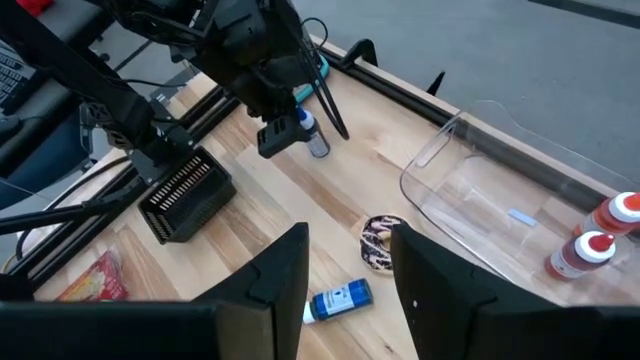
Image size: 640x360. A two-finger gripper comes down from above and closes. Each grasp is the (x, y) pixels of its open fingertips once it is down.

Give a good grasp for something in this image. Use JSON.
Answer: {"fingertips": [[561, 230], [612, 276]]}

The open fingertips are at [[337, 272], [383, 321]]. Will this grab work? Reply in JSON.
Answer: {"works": true}

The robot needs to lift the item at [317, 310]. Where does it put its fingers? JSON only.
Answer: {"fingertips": [[335, 283], [347, 323]]}

